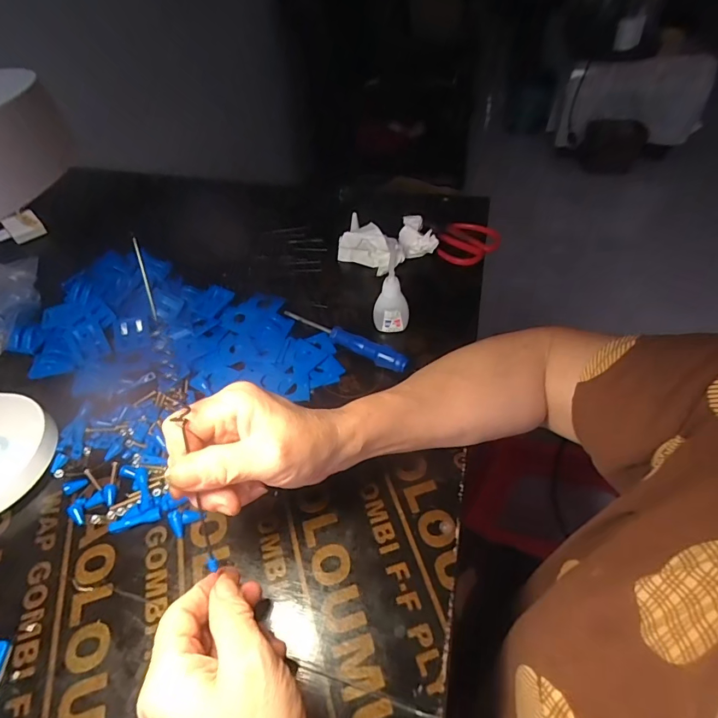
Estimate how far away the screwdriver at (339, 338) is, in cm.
44.2
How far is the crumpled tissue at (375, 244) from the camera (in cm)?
51.3
